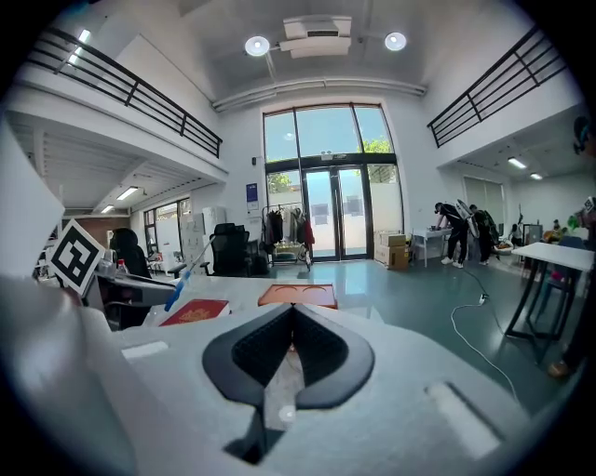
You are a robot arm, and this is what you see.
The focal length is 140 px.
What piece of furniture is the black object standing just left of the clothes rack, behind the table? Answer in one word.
Chair
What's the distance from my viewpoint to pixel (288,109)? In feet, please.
approx. 11 feet
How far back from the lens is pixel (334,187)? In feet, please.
approx. 11 feet
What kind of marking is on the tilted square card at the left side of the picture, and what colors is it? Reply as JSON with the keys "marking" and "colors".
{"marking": "blocky square marker pattern", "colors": ["black", "white"]}
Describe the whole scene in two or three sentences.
This is a fisheye view of a bright, high-ceilinged workspace with white walls, upper levels with black railings, and tall glass doors at the back. A gripper with dark fingers is in the foreground, in front of a table with a reddish-orange tray and a red item on it. Chairs, a clothes rack and cardboard boxes stand further back, and some people are on the right side of the room.
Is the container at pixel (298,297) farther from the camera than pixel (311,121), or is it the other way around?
pixel (311,121)
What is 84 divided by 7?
84 divided by 7 is 12.
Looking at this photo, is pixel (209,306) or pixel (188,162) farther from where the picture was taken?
pixel (188,162)
